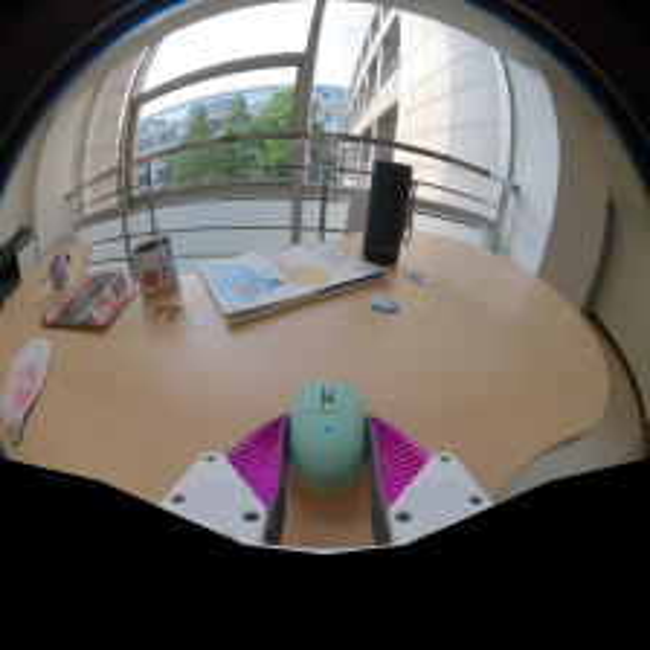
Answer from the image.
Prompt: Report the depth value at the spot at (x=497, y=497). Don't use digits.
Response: fourteen centimetres

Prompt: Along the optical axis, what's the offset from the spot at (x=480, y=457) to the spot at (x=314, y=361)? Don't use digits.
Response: nine centimetres

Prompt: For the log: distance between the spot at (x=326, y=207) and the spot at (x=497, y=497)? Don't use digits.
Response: one hundred sixty-four centimetres

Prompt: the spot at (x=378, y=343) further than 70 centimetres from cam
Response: no

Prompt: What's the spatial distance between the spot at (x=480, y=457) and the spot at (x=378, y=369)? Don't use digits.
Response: fourteen centimetres

